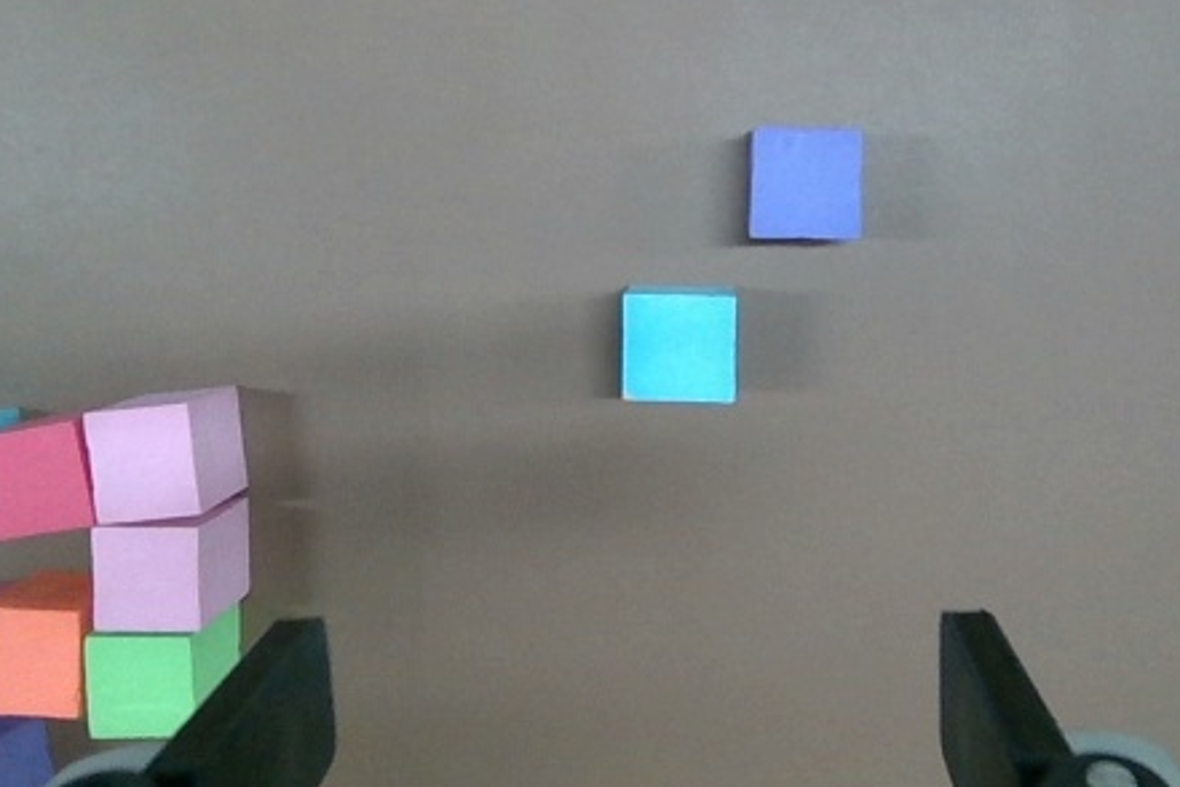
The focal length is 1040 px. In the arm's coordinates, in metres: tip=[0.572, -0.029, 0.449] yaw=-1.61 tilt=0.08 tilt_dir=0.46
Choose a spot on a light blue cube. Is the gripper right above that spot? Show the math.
Light blue cube: at (680, 330)
Spot straight below the gripper: (707, 329)
Error right in the picture: about -0.014 m
Error up in the picture: about -0.001 m
Picture right, in the arm's axes = (cos(yaw), sin(yaw)) = (cos(-1.61), sin(-1.61)) = (-0.039, -0.999)
Picture up, in the arm's axes = (-sin(yaw), cos(yaw)) = (0.999, -0.039)
Move = error right * picture right + error up * picture up = -0.014 * (-0.039, -0.999) + (-0.001) * (0.999, -0.039) = (0.000, 0.014) m
New position = tip + move = (0.572, -0.029) + (0.000, 0.014) = (0.572, -0.015) m
Distance to move = sqrt(0.000^2 + 0.014^2) = 0.014 m
Lined up (within 0.02 m)? 0.014 < 0.02, so yes
